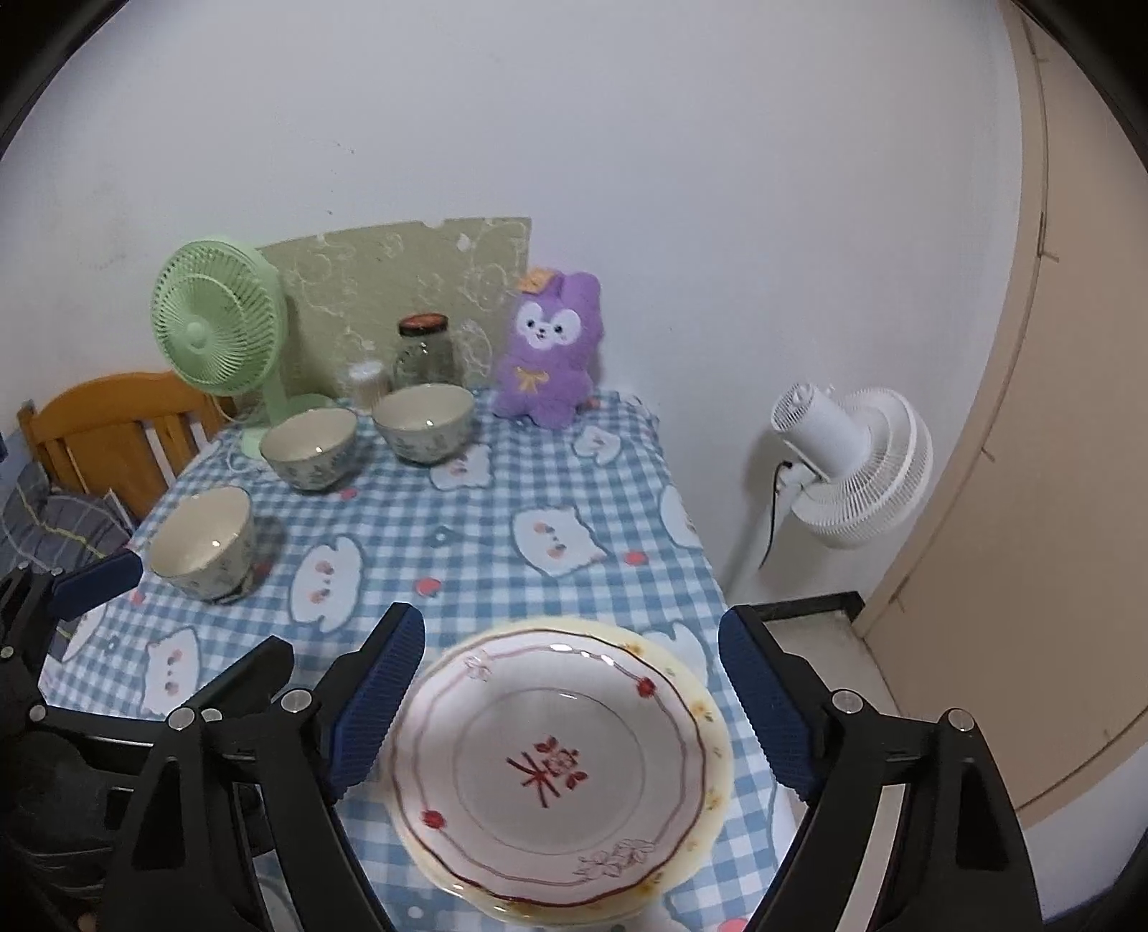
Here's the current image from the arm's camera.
[request] If this image were projected onto a thin screen and watched from in front of the screen, would the purple plush toy appear to the right or left of the green fan at 217,299?
[reply] right
[request] With zero at the image's left edge, would a horizontal ruler reading at the green fan at 217,299 exceed one at the purple plush toy?
[reply] no
[request] If the purple plush toy were perfectly sharp in this shot, would any blur on the green fan at 217,299 come from it being in front of the focus or behind the focus?
[reply] in front of the focus
[request] Tearing strips off a print of this image starting at its top, which of the purple plush toy or the white fan at 859,477 is torn away first?
[reply] the purple plush toy
[request] If a photographer sorted just the purple plush toy and the green fan at 217,299 into near and far layers, would the purple plush toy go in the foreground or the background?
[reply] the background
[request] If someone looks at a mirrored copy of this photo, which side, right or left, should they search for the white fan at 859,477?
[reply] left
